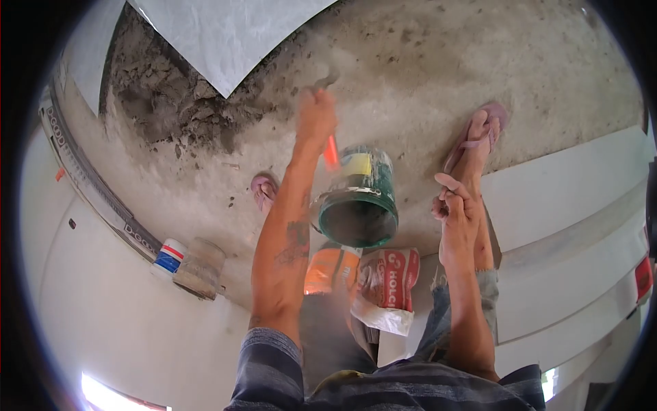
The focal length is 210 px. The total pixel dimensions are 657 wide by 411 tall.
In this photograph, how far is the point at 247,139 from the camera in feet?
1.785

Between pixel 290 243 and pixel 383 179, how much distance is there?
0.263 metres

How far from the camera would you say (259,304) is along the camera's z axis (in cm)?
21.9

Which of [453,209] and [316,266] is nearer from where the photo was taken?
[453,209]

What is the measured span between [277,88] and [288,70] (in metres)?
0.055

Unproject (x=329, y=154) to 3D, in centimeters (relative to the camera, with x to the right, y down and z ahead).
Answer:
(-2.2, -9.3, 35.4)

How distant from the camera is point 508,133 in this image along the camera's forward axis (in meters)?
0.412

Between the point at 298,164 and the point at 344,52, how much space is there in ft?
0.896

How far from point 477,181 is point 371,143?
0.284m

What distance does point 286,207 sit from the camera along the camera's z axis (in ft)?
0.881

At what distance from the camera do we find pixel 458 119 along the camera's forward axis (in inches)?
16.90

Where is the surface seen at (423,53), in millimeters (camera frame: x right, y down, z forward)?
(166, -316, 320)

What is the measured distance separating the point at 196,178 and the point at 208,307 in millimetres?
2061

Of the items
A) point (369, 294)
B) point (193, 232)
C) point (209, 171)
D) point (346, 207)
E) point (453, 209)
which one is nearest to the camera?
point (453, 209)

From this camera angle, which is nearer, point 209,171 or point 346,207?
point 346,207

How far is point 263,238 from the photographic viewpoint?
257 millimetres

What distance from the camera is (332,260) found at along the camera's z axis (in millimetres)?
789

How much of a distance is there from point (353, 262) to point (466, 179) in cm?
48.6

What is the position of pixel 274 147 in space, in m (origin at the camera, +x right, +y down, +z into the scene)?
(-0.193, -0.173, 0.564)

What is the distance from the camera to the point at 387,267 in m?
0.840

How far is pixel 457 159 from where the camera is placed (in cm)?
48.2

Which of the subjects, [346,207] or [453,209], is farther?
[346,207]

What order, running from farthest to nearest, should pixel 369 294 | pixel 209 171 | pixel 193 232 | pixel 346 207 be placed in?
1. pixel 193 232
2. pixel 369 294
3. pixel 209 171
4. pixel 346 207
